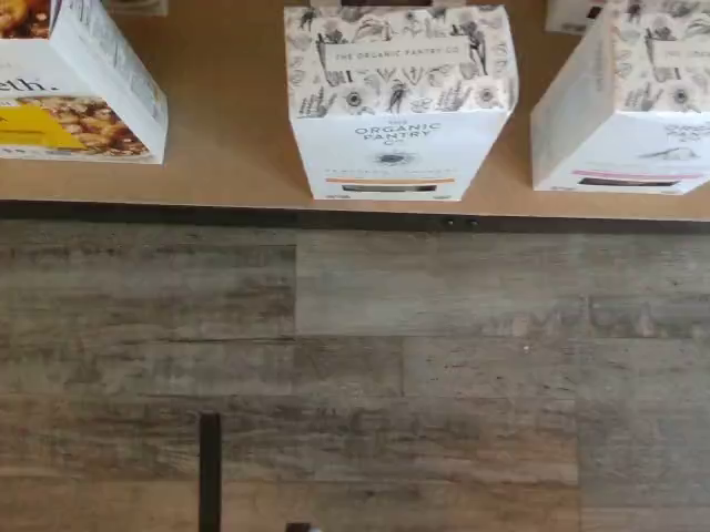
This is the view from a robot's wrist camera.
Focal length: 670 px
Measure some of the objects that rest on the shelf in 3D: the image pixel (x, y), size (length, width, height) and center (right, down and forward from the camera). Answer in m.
white patterned cardboard box: [386, 103]; [0.121, 0.066, 0.191]; [0.025, -0.094, 0.450] m

